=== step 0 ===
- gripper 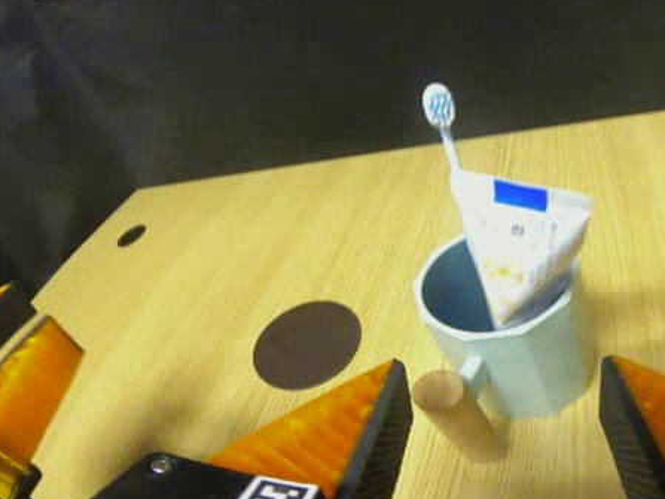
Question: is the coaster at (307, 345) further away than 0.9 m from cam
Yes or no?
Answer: no

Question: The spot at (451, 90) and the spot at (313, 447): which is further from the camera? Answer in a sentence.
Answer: Comparing the spot at (313, 447) and the spot at (451, 90), the more distant object is the spot at (451, 90).

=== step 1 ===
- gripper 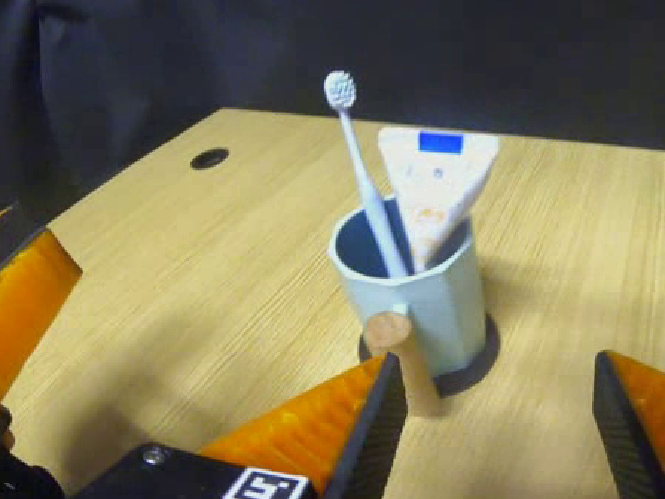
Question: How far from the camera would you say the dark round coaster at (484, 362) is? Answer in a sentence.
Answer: The camera sees the dark round coaster at (484, 362) at a depth of 0.268 m.

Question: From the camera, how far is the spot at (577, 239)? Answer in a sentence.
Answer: The estimated depth of the spot at (577, 239) from the camera is 0.324 m.

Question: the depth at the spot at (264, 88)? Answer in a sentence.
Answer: The distance between the camera and the spot at (264, 88) comes out to 0.620 m.

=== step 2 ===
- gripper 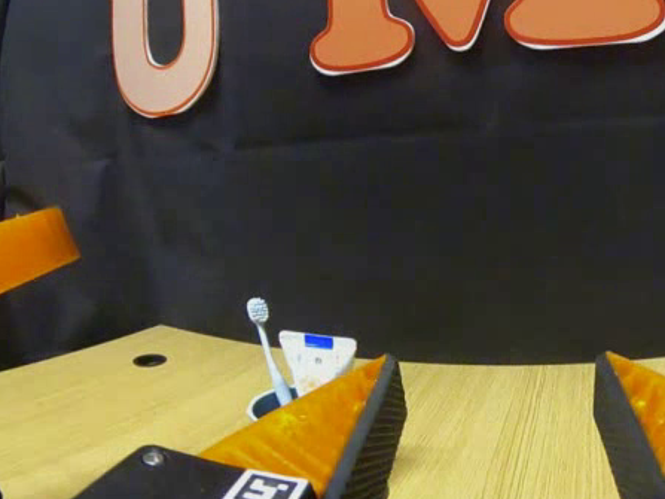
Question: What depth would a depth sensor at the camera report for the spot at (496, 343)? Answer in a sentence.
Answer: In camera coordinates, the spot at (496, 343) has a depth of 0.516 m.

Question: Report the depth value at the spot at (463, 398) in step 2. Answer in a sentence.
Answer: The scene depth at the spot at (463, 398) in step 2 is 0.477 m.

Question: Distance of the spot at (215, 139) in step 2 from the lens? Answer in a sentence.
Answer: The distance between the camera and the spot at (215, 139) in step 2 comes out to 0.581 m.

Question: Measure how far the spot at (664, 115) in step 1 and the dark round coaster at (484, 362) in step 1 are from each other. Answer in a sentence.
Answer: The segment joining the spot at (664, 115) in step 1 and the dark round coaster at (484, 362) in step 1 has a length of 0.304 m.

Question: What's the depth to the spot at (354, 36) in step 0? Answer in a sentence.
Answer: The photo places the spot at (354, 36) in step 0 at a depth of 0.439 m.

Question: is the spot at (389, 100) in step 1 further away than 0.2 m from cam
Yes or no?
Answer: yes

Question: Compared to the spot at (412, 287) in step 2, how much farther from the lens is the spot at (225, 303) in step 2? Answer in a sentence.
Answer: Measured from the camera, the spot at (225, 303) in step 2 sits behind the spot at (412, 287) in step 2 by 0.166 m.

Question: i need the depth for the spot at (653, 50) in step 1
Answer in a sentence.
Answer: As far as I can tell, the spot at (653, 50) in step 1 is 0.290 m from the camera.

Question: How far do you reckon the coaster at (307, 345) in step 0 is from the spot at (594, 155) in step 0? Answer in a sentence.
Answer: As the crow flies, the coaster at (307, 345) in step 0 to the spot at (594, 155) in step 0 is 0.321 m.

